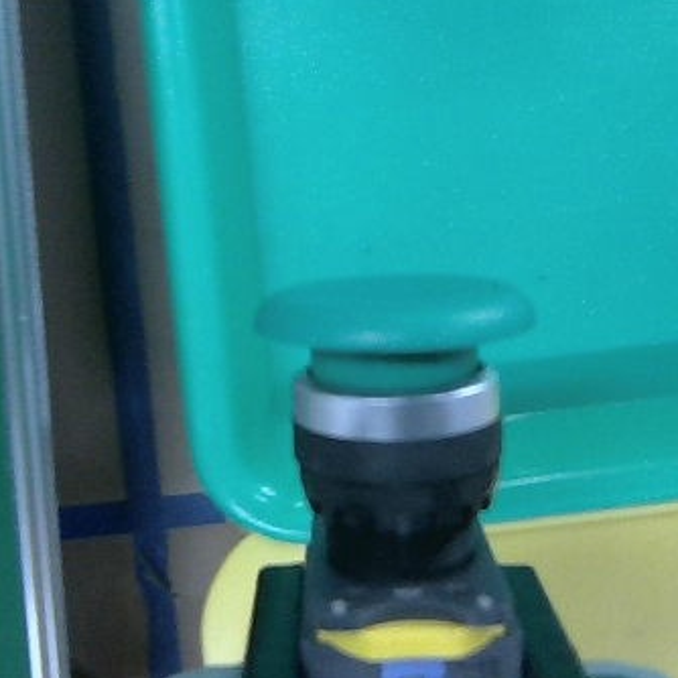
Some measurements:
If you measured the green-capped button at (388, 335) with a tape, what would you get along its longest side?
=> 3.6 cm.
